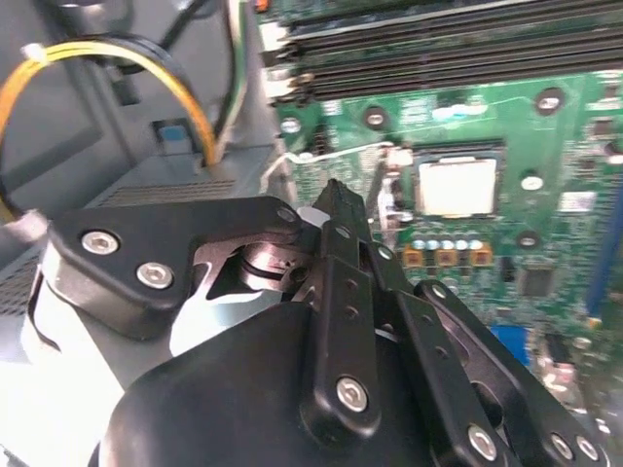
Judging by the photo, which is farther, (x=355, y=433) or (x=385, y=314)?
(x=385, y=314)

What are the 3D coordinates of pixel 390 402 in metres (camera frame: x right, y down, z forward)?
(0.016, 0.034, 0.076)

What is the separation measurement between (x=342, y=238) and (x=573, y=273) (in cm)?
16.8

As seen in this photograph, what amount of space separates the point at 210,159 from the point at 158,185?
1.23 inches

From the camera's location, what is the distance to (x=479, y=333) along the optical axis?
10.9 centimetres

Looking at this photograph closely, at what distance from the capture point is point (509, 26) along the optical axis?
152mm

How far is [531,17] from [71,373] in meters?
0.187

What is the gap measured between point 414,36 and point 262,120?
90 mm

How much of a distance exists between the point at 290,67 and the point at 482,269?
0.511 ft

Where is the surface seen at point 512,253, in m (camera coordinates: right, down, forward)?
(0.113, 0.013, 0.214)

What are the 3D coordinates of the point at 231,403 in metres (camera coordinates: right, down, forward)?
(-0.013, 0.028, 0.062)

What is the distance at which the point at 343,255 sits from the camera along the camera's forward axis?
10.9 cm

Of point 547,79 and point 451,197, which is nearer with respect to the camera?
point 547,79

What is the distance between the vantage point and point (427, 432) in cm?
7.3

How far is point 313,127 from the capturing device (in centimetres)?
19.8

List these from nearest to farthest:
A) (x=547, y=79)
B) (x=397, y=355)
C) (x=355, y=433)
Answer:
(x=355, y=433), (x=397, y=355), (x=547, y=79)

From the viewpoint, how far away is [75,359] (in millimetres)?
73

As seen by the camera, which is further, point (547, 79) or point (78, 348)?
point (547, 79)

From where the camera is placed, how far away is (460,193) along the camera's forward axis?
193mm

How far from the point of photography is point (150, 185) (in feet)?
0.677

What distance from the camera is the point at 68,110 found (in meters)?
0.205

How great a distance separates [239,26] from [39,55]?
0.082 m

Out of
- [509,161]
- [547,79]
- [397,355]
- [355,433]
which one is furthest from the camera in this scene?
[509,161]
